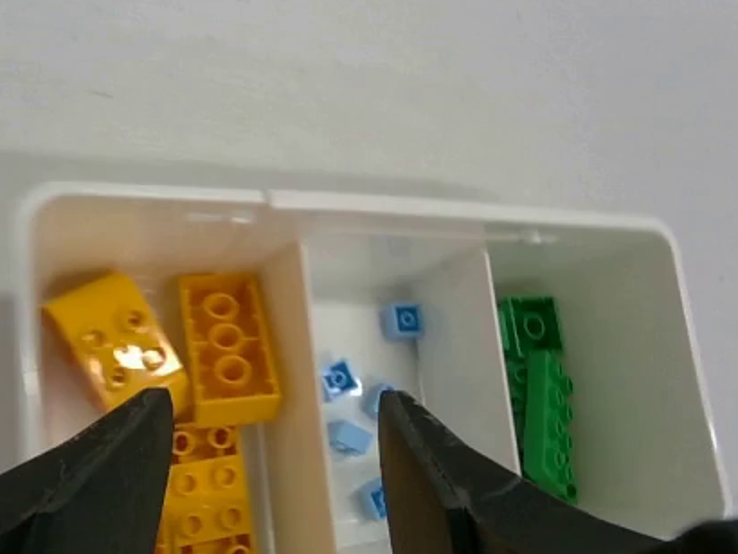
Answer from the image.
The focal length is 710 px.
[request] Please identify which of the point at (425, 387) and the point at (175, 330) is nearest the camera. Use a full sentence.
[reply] The nearer to the camera, of the point at (425, 387) and the point at (175, 330), is the point at (175, 330).
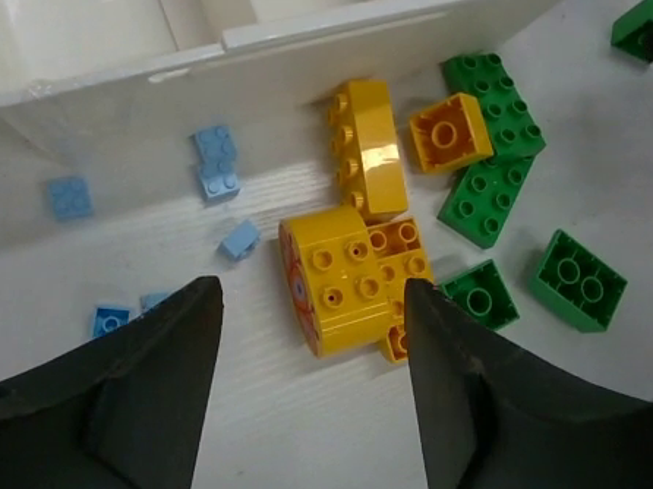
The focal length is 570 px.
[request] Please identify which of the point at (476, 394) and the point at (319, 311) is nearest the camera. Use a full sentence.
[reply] The nearer to the camera, of the point at (476, 394) and the point at (319, 311), is the point at (476, 394).
